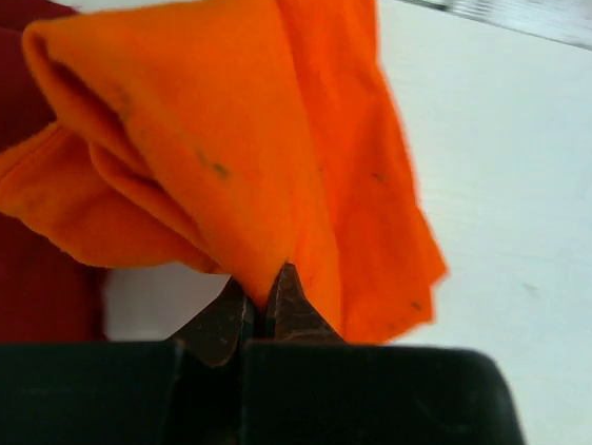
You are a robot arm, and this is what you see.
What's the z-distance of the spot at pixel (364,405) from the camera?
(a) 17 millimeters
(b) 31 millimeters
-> (b)
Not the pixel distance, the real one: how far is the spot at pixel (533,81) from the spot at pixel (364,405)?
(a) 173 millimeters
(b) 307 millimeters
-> (b)
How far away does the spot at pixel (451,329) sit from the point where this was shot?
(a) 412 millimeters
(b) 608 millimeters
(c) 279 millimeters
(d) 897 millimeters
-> (c)
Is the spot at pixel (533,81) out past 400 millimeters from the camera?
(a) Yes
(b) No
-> (b)
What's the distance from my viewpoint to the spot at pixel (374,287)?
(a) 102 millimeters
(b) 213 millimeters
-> (b)
